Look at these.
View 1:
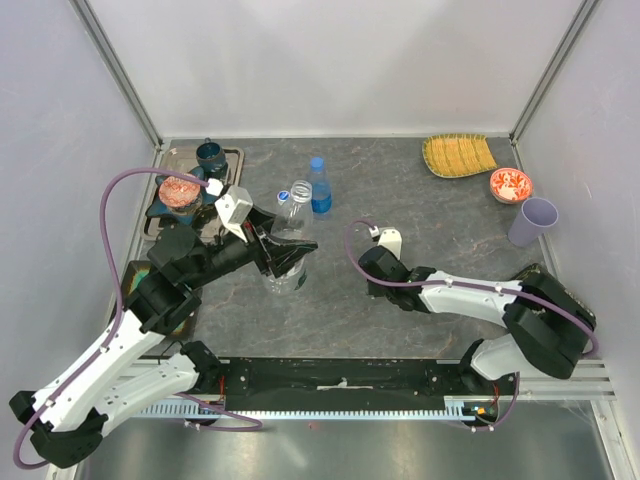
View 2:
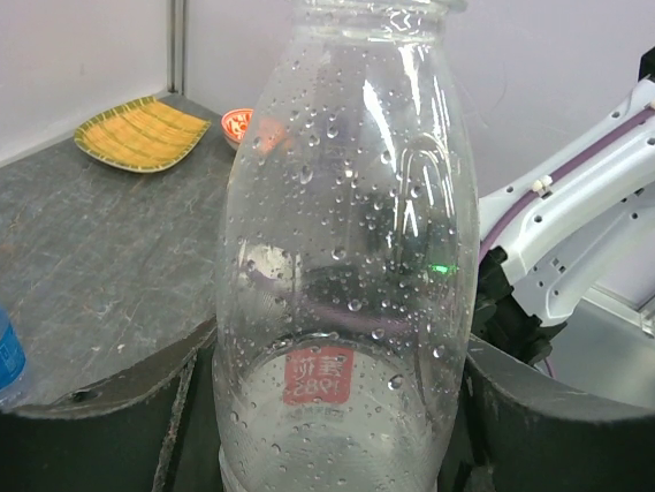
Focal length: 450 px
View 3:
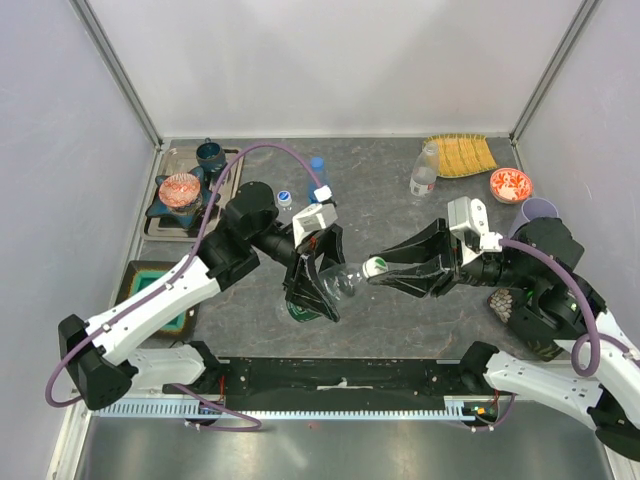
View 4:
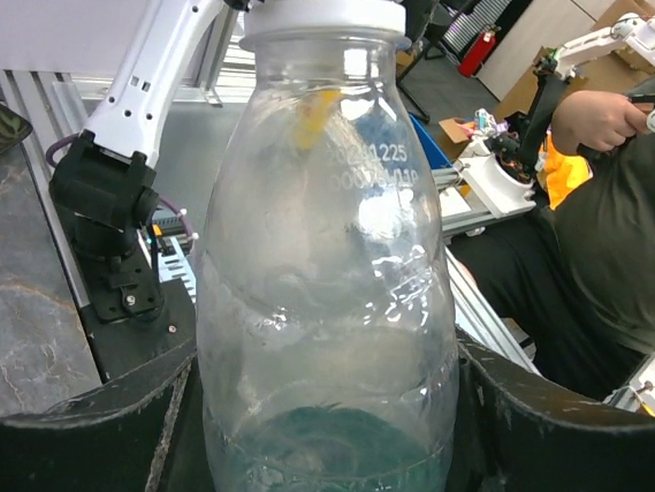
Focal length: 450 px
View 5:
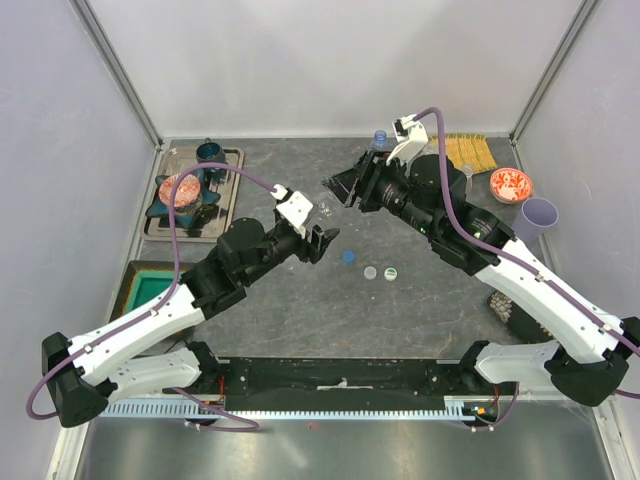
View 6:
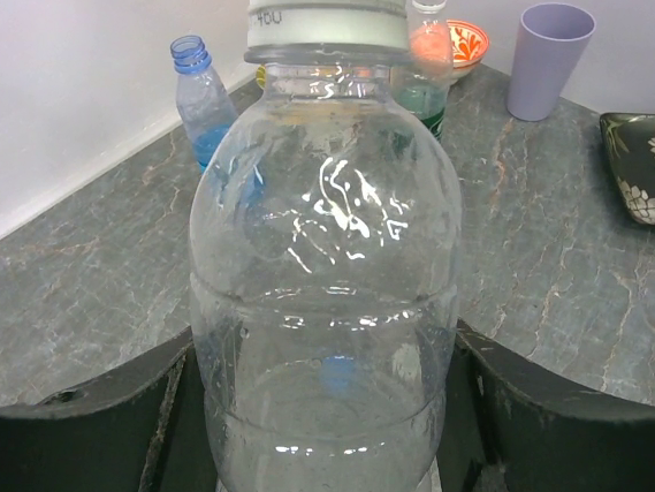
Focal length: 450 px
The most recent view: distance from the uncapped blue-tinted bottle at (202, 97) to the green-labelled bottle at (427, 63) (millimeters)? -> 223
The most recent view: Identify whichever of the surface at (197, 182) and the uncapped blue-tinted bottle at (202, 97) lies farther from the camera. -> surface at (197, 182)
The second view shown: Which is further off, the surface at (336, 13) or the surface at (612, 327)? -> surface at (612, 327)
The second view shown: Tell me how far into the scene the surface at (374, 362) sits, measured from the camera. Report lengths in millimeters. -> 76
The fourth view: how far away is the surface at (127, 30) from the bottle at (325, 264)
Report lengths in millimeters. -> 731
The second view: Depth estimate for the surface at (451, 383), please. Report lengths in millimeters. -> 88
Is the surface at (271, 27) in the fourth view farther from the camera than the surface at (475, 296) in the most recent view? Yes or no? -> No.
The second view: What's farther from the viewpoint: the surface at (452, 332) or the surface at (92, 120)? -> surface at (92, 120)
